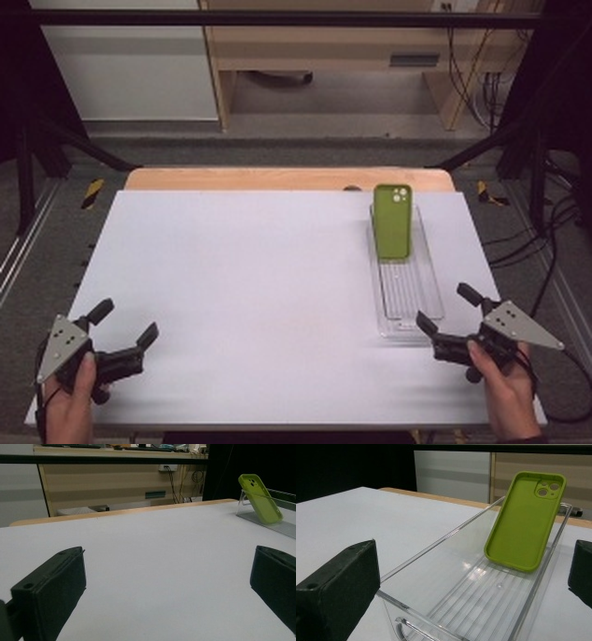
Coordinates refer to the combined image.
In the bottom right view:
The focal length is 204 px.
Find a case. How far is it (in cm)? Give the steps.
Pixel: (526, 520)
Edges: (500, 509), (550, 526)
Size in the image = sqrt((550 - 500)^2 + (526 - 509)^2) = 53 px
Physical size ≈ 7.4 cm
Depth = focal length * physical size / size in the image = 204 * 7.4 / 53 = 28.5 cm
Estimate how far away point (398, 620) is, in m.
0.140
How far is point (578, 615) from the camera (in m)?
0.200
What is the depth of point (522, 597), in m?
0.223
